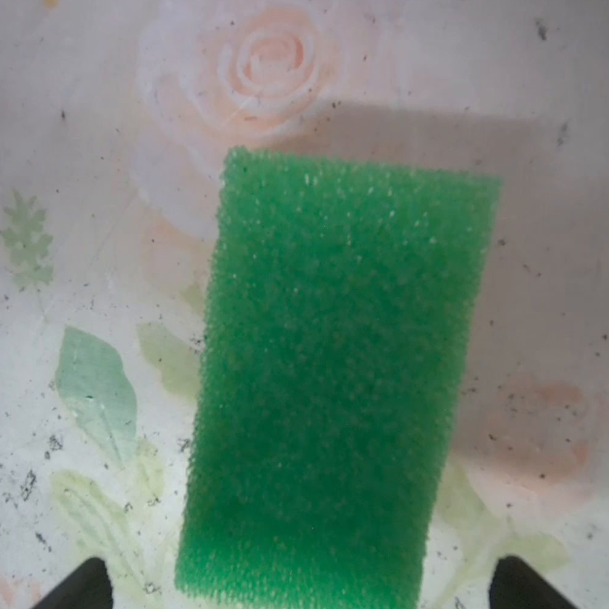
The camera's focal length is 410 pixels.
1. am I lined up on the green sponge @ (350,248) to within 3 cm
no
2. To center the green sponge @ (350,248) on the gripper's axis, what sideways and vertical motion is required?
right by 1.4 cm / up by 6.3 cm
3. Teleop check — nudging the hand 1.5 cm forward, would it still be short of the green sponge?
yes
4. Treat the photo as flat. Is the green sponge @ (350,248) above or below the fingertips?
above
